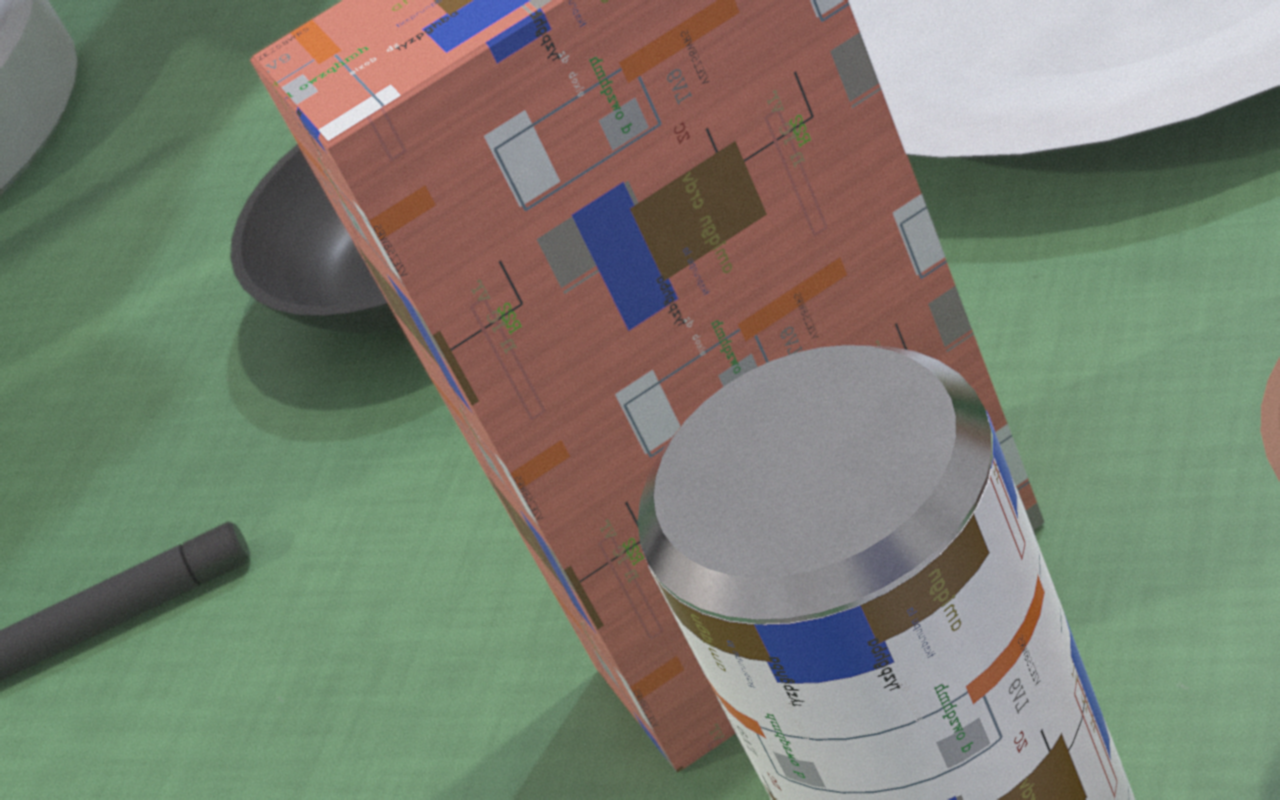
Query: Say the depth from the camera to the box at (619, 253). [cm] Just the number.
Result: 45.2
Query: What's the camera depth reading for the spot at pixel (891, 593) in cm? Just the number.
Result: 35.5
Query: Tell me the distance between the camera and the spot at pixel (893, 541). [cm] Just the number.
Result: 35.5
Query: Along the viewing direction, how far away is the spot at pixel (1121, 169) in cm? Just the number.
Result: 60.4
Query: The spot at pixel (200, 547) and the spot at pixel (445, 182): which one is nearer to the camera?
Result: spot at pixel (445, 182)
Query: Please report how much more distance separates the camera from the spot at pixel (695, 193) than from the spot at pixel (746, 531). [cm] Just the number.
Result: 8.7
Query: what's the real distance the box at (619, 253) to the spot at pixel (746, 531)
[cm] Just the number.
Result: 9.8
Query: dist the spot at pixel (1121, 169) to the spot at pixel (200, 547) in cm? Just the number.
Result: 23.0
